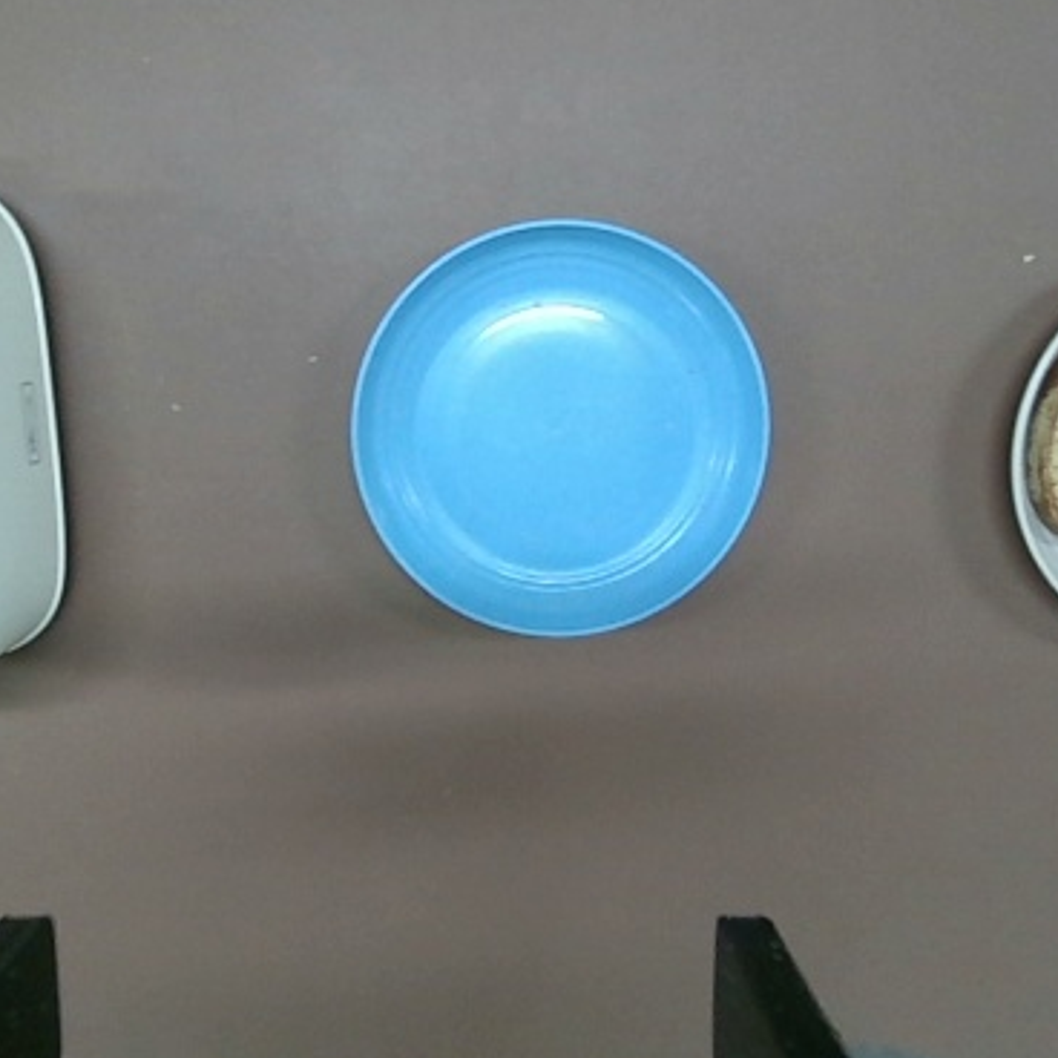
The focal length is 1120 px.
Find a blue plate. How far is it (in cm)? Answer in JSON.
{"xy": [562, 406], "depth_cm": 54.8}
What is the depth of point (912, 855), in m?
0.59
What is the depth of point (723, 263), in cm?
54.3
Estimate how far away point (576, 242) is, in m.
0.53
